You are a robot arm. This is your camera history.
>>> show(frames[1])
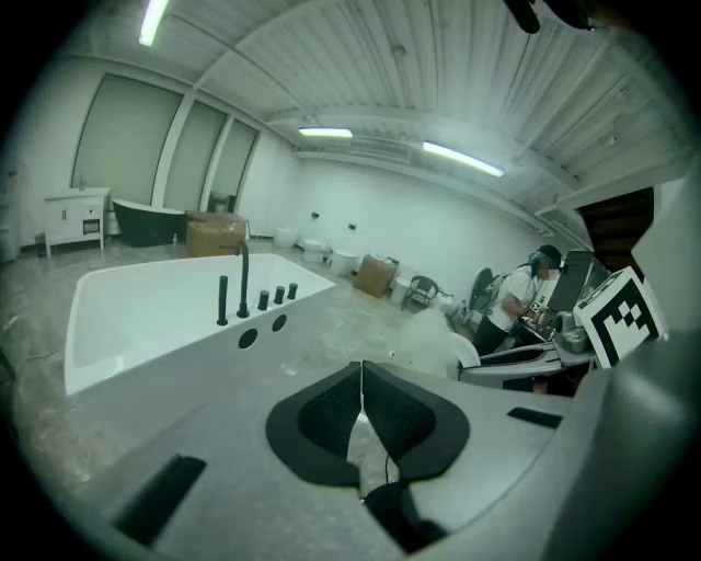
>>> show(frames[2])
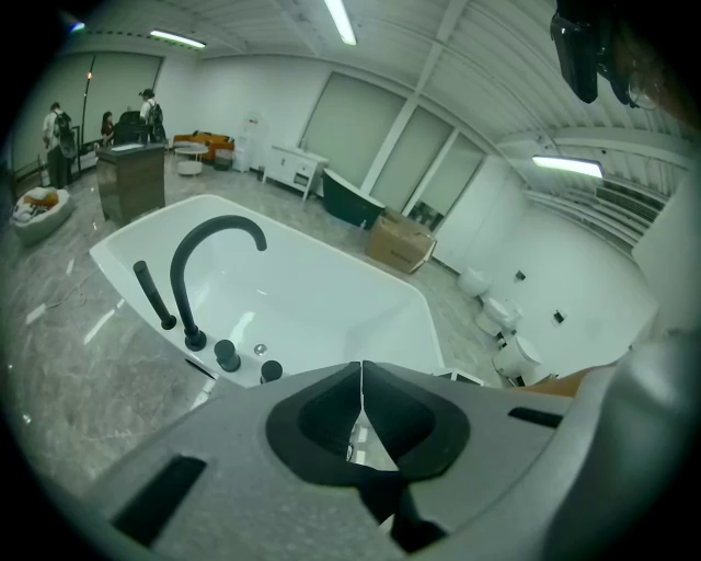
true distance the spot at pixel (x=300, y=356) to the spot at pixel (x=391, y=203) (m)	3.4
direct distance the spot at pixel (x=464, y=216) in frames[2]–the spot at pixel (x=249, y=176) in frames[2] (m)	4.6
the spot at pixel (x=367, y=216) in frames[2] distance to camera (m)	2.8
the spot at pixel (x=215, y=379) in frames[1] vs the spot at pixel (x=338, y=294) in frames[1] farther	spot at pixel (x=338, y=294) in frames[1]
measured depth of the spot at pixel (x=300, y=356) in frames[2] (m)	0.8
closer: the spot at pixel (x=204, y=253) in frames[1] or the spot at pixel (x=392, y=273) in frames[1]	spot at pixel (x=204, y=253) in frames[1]
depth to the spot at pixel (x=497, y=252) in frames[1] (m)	2.8
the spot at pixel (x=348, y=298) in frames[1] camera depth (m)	2.6
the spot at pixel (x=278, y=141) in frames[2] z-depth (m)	2.7
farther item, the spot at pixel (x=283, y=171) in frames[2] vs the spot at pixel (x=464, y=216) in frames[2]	spot at pixel (x=464, y=216) in frames[2]
